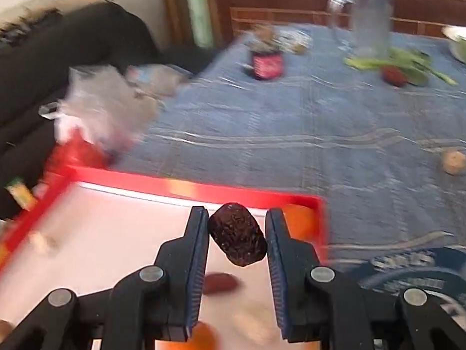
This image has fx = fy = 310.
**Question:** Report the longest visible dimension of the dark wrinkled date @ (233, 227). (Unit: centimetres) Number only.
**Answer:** 2.5

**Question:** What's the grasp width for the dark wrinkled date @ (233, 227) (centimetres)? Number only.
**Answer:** 1.7

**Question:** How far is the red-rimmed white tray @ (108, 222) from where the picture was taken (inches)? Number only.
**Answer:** 10.3

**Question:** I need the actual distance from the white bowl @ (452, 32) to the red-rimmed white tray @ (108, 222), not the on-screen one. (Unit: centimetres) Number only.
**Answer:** 70.9

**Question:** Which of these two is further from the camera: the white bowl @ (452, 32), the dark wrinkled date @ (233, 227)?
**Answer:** white bowl

